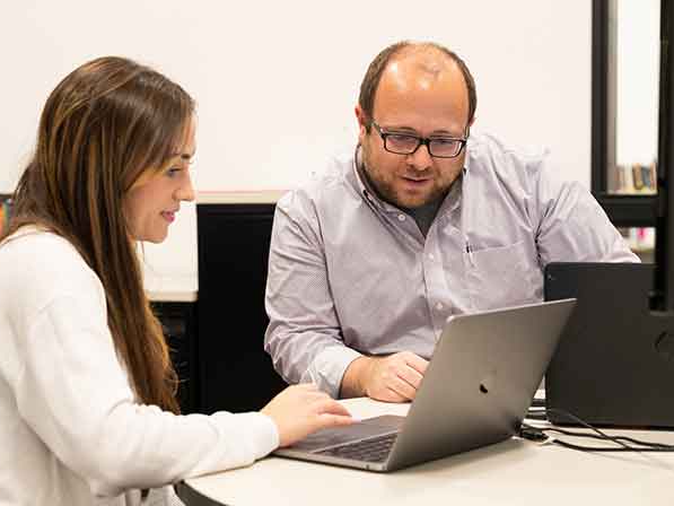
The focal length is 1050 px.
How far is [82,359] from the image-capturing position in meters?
1.28

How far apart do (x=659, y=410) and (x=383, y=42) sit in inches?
83.9

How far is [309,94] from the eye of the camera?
3.52 metres

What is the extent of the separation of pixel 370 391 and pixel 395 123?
63 centimetres

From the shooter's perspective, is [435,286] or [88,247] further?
[435,286]

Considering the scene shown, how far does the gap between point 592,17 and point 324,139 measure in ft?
3.07

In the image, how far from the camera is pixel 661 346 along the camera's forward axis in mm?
1523

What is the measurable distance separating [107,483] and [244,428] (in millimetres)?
187

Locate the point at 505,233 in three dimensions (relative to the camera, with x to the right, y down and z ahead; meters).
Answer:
(0.37, -0.04, 2.31)

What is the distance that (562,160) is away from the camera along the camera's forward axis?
335cm

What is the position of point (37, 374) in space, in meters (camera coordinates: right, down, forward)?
(-0.37, 0.15, 1.29)

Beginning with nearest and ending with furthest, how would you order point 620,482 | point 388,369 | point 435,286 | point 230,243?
point 620,482 < point 388,369 < point 435,286 < point 230,243

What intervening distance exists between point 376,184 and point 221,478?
1.10 metres

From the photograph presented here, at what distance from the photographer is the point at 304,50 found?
351 cm

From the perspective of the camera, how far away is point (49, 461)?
139 centimetres

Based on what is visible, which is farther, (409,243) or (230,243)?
(230,243)

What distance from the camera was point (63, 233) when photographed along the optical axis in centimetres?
146

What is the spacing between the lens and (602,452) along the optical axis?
1464mm

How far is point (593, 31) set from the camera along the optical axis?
330 cm

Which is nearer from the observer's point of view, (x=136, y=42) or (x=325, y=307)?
(x=325, y=307)

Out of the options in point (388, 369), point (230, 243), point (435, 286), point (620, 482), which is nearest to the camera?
point (620, 482)

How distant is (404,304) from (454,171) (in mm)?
303

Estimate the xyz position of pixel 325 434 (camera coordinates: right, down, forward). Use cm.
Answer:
(-2, 26, 150)
